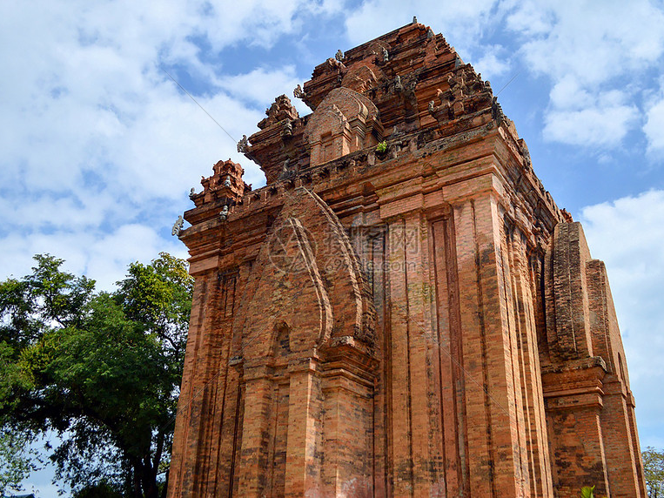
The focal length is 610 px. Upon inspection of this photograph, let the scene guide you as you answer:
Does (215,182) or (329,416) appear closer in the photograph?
(329,416)

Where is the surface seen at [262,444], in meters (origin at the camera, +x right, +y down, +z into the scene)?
(-1.27, 3.56, 11.20)

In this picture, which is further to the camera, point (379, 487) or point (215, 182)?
point (215, 182)

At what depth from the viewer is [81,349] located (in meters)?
22.0

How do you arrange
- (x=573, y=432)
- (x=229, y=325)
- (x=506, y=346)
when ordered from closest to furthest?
(x=506, y=346) < (x=573, y=432) < (x=229, y=325)

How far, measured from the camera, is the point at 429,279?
1175 centimetres

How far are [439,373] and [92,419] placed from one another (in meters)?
17.0

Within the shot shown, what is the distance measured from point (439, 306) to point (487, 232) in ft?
5.39

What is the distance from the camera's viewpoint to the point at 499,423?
9774mm

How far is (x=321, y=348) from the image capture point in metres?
11.1

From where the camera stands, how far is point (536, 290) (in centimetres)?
1403

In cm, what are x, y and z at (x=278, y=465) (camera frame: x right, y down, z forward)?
(-95, 385, 1095)

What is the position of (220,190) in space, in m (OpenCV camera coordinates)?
(-3.02, -1.60, 16.71)

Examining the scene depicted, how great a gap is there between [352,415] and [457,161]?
533cm

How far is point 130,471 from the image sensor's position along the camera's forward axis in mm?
24050

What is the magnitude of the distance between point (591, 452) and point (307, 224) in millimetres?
7329

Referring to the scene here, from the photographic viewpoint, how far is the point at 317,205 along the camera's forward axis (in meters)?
13.1

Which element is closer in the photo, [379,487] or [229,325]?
[379,487]

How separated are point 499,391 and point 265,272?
5226 millimetres

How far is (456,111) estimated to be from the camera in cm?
1271

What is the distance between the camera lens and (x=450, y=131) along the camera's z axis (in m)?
12.7

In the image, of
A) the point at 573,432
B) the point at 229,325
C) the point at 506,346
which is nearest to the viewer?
the point at 506,346

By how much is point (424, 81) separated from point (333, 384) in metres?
9.78
